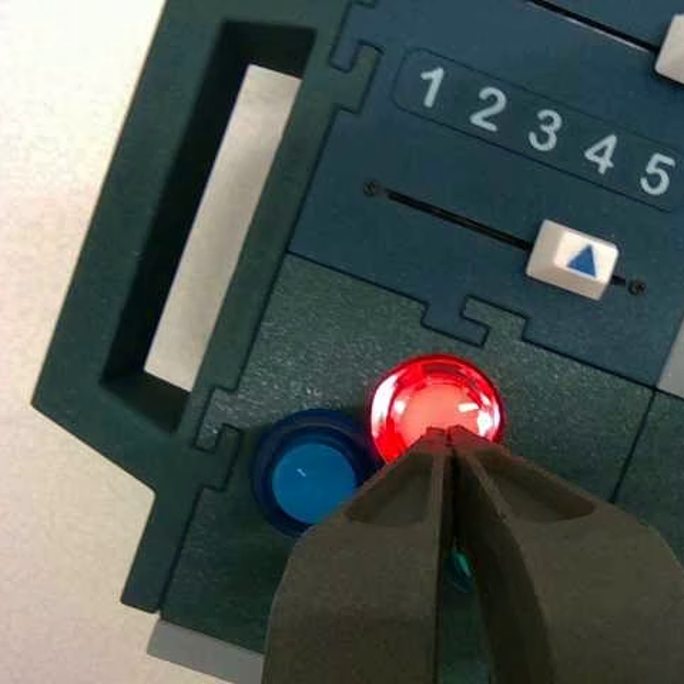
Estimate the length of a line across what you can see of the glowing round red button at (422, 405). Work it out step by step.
Physical size ≈ 3.2 cm
Opposite edges: (368, 416), (497, 392)
Size in the image = √((497 − 368)² + (416 − 392)²) = 131 px
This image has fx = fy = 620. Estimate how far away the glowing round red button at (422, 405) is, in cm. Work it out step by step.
Distance = focal length × physical size / size in the image = 620 × 3.2 / 131 = 15.1 cm
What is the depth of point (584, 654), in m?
0.069
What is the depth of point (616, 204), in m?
0.153
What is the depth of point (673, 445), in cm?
15.7
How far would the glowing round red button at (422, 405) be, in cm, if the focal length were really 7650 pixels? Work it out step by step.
Distance = focal length × physical size / size in the image = 7650 × 3.2 / 131 = 186.9 cm
